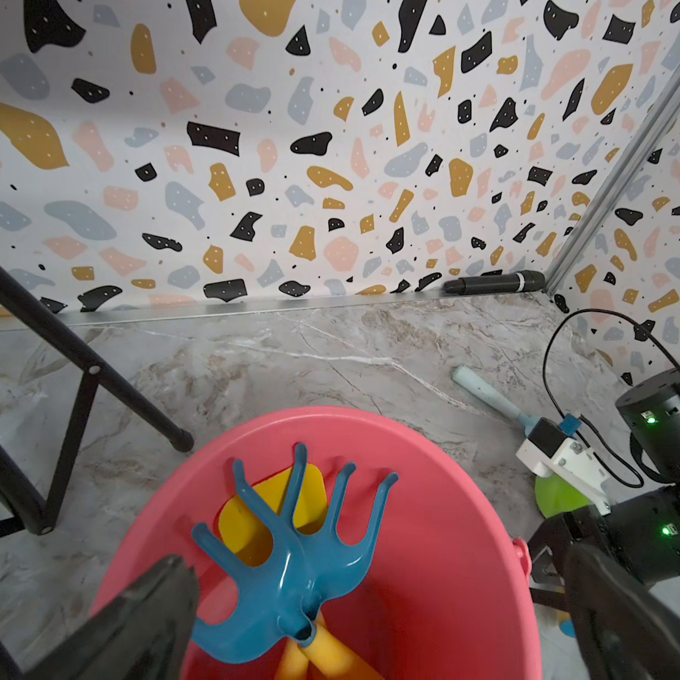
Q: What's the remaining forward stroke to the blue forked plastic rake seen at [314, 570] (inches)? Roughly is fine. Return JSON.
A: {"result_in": 4}
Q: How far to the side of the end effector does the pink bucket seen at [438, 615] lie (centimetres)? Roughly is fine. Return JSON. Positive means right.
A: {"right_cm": 4}
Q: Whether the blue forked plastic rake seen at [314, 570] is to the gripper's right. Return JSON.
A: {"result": false}
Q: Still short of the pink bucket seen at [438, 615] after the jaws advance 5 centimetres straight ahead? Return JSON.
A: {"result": true}
